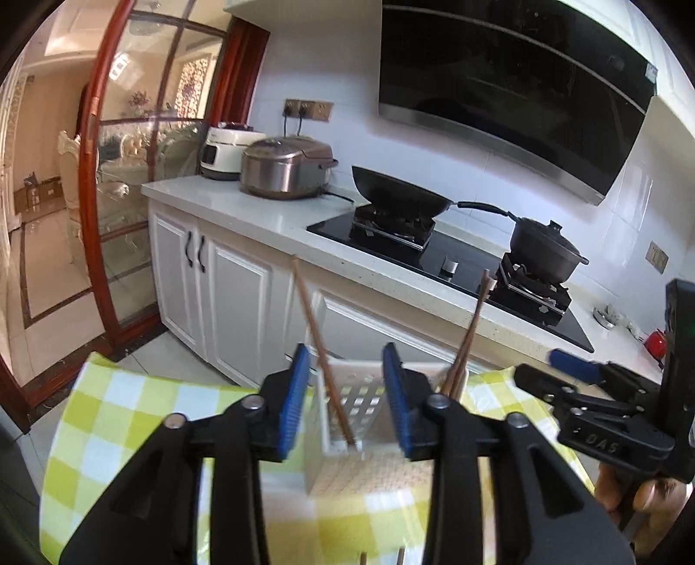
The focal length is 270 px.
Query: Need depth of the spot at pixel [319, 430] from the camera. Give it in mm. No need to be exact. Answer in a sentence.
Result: The spot at pixel [319, 430] appears at a camera distance of 170 millimeters.
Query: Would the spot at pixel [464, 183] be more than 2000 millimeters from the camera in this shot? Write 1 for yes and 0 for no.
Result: 0
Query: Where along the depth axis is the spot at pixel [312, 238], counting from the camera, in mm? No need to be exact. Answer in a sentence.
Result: From the viewpoint of this photo, the spot at pixel [312, 238] is 597 millimeters away.
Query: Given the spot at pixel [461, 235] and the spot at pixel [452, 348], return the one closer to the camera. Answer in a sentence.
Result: Of the two, the spot at pixel [461, 235] and the spot at pixel [452, 348], the one nearest the camera is the spot at pixel [452, 348].
